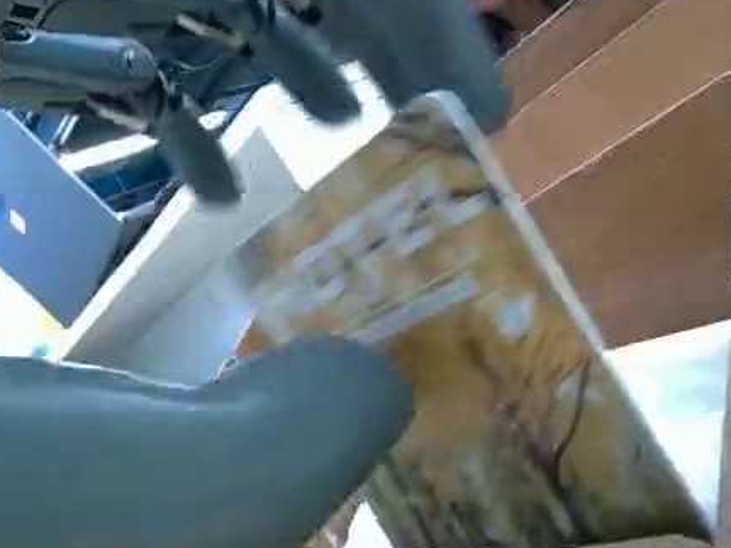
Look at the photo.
At what distance from the camera does the spot at (608,218) appear?
Looks like 5.6 inches.
Taking the spot at (613,226) as the reference, how far behind it is the spot at (177,206) in depth?
16.6 inches more distance.
I need the actual distance from the spot at (177,206) to the spot at (652,231), not the on-screen one.
Around 18.6 inches, point to point.
